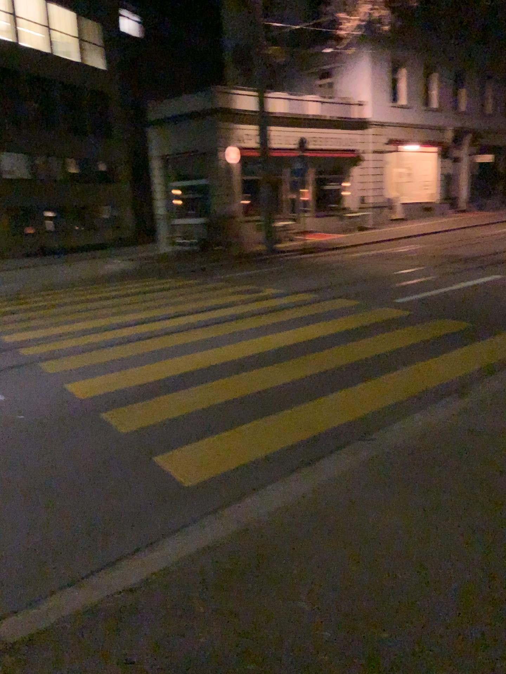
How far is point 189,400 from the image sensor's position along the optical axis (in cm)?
497

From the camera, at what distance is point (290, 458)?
3980 mm

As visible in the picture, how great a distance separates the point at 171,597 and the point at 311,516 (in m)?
0.95

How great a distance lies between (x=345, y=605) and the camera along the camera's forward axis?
2.35 metres

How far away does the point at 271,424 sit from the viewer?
14.9 feet

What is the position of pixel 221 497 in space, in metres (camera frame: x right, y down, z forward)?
(-0.19, 1.05, 3.49)

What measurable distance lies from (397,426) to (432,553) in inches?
67.8

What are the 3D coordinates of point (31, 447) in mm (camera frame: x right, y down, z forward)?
(-1669, 895, 4250)

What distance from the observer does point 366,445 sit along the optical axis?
4.09m

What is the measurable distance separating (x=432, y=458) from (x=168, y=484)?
5.77 ft

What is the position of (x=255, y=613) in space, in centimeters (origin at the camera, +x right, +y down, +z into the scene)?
(2, 118, 233)

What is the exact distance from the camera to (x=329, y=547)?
2797 millimetres

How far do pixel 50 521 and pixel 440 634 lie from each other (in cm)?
225

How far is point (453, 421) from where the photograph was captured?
14.2 feet

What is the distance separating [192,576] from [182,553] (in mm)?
254

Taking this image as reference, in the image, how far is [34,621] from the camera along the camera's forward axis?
7.92 feet

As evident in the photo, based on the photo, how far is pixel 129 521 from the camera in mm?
3281
